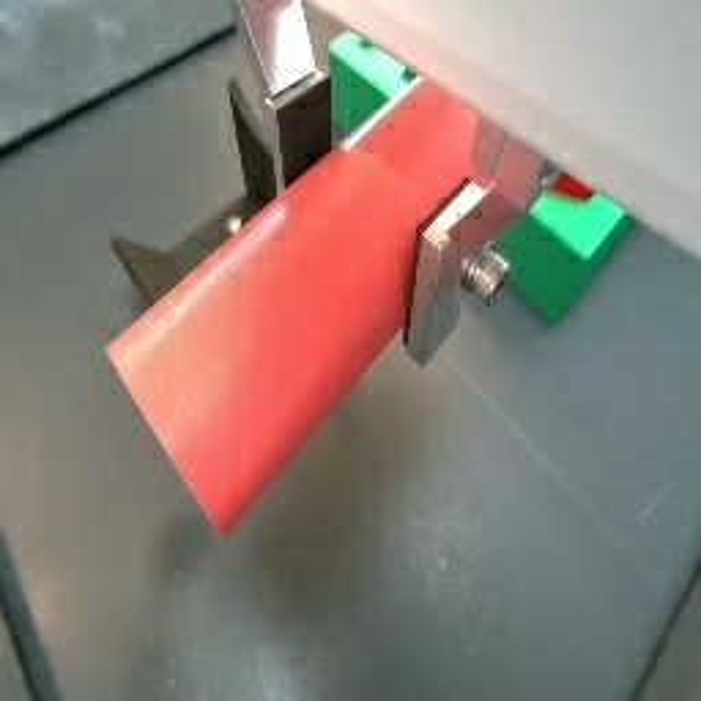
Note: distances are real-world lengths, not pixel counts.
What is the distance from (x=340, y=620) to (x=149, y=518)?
11.2 centimetres

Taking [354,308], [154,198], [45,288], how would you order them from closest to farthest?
[354,308], [45,288], [154,198]

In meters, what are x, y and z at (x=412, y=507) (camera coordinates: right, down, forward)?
(0.038, 0.065, 0.235)

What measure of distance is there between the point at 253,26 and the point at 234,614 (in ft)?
0.638

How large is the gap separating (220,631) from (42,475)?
0.417ft

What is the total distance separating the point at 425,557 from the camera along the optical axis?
22.4 centimetres

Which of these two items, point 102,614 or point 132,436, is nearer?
point 102,614

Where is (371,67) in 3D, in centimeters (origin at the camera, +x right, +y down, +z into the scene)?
(2.2, -16.3, 32.5)

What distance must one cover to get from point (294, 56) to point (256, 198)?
0.191m

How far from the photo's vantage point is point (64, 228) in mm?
324

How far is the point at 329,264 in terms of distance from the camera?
4.61 inches

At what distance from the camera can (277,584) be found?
21.8 centimetres

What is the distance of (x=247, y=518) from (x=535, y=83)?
21.2 cm

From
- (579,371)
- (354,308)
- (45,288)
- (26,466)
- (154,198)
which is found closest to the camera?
(354,308)

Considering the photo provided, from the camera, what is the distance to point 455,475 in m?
0.242

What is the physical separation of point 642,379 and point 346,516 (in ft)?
0.651

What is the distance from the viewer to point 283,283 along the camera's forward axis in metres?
0.113

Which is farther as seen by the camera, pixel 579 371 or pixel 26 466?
pixel 579 371

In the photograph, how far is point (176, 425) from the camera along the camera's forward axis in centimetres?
10.0

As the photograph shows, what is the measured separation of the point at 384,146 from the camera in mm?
134

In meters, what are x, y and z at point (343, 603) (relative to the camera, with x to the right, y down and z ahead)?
(0.001, 0.096, 0.215)

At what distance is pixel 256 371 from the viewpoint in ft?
0.351

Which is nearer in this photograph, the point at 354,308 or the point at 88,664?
the point at 354,308
